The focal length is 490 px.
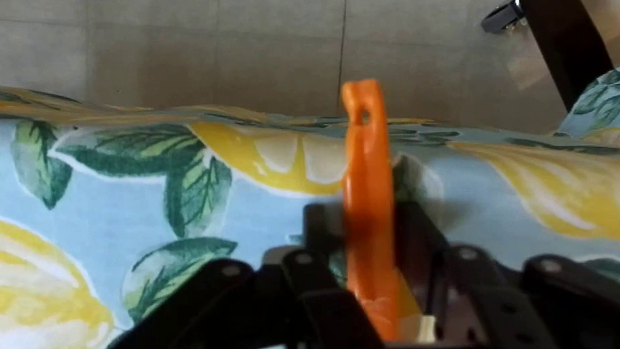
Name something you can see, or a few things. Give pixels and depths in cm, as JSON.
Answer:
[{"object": "slotted spatula", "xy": [369, 198], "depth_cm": 16.8}]

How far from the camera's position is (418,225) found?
155 millimetres

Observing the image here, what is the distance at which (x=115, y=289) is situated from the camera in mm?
168

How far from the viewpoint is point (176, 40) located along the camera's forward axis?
0.872m

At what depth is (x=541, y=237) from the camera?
185 millimetres

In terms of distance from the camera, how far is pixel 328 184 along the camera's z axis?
0.568 ft

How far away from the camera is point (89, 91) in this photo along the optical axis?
86.4 centimetres

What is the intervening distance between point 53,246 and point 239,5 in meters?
0.789

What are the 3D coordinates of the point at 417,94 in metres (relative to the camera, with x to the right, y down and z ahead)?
(0.199, -0.149, 0.932)

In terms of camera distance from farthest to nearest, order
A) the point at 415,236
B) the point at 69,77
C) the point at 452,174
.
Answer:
the point at 69,77 → the point at 452,174 → the point at 415,236

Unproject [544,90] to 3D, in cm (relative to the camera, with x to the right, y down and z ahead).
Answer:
(43.9, -15.8, 95.5)

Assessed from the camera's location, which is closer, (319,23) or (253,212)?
(253,212)

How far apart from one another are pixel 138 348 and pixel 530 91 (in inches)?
38.91

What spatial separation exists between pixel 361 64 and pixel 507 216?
2.512 ft

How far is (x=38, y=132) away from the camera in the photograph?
0.164m

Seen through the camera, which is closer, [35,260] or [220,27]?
[35,260]

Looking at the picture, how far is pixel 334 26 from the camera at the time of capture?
90.2cm

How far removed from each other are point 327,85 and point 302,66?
0.188 feet
